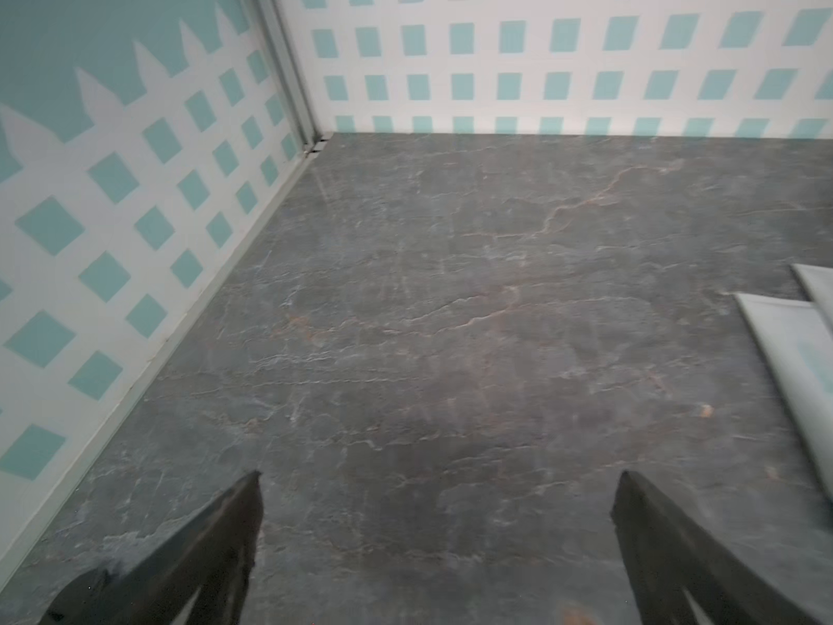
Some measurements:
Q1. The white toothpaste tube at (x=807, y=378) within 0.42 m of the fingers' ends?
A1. yes

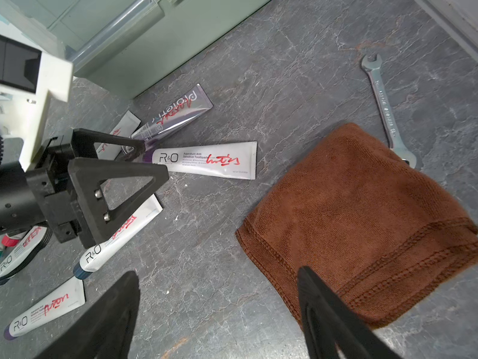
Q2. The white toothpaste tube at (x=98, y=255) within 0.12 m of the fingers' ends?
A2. no

